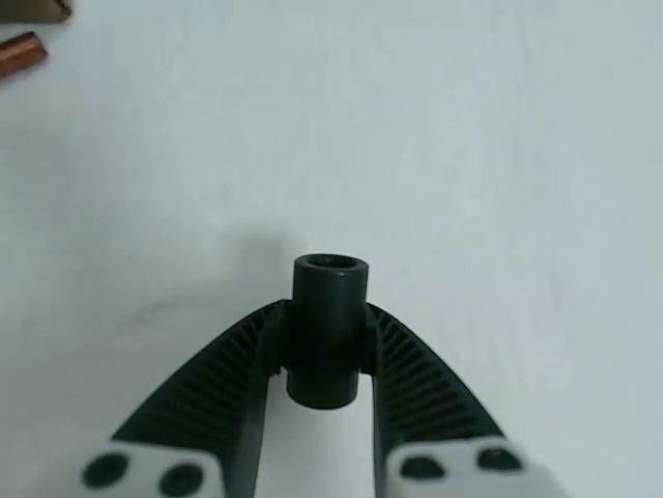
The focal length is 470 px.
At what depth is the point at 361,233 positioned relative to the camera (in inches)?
6.59

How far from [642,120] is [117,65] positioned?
197 mm

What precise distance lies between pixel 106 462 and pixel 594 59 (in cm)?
20.0

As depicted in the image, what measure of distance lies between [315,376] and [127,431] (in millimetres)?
51

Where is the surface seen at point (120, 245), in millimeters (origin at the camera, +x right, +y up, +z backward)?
(-77, 1, -165)

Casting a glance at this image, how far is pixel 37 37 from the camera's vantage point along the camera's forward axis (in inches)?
6.49

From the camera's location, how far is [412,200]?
170 millimetres

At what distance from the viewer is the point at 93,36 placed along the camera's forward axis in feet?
0.573

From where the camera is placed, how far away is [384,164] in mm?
172

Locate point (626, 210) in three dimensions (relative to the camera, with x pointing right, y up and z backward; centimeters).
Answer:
(10.3, 1.4, -17.0)

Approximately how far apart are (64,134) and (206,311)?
3.26 inches

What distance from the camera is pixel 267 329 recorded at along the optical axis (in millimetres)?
119

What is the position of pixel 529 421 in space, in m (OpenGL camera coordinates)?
(0.063, -0.058, -0.157)

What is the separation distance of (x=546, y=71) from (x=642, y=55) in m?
0.039

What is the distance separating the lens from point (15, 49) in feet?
0.529

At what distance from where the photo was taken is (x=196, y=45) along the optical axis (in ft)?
0.578

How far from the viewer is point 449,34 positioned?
0.178 metres

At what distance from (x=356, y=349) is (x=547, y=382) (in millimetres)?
75
